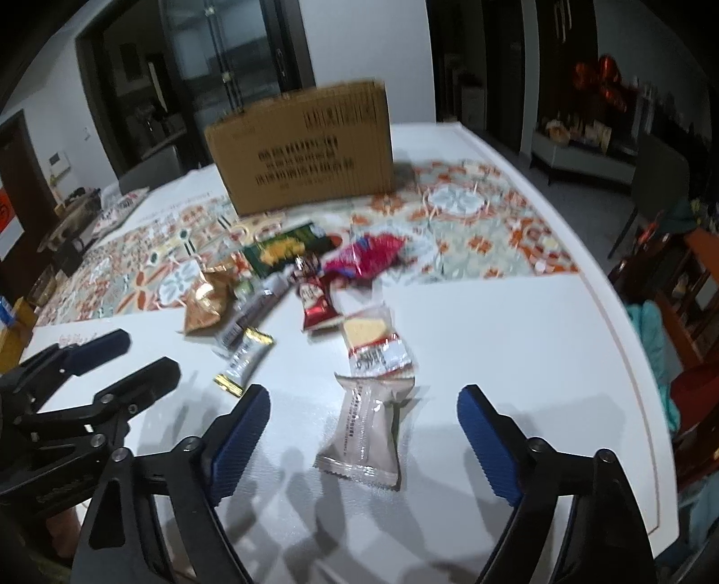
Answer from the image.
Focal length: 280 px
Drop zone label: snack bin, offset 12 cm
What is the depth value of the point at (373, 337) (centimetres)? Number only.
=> 20.2
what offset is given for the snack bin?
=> 12 cm
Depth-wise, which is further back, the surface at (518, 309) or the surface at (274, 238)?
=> surface at (274, 238)
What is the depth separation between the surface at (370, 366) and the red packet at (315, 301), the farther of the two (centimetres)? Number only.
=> 3.0
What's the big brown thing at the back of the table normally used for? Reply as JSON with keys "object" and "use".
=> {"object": "cardboard box", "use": "packing, storing or shipping goods"}
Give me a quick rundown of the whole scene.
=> A white table in a home has a handful of wrapped snacks scattered on it, partly on a floral patterned strip. A cardboard box stands behind them. Dark gripper jaws with blue pads reach in from the near edge, and another dark gripper is visible on the left.
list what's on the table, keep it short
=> wrapped snacks, cardboard box, patterned table covering
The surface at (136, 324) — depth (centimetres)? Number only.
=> 26.9
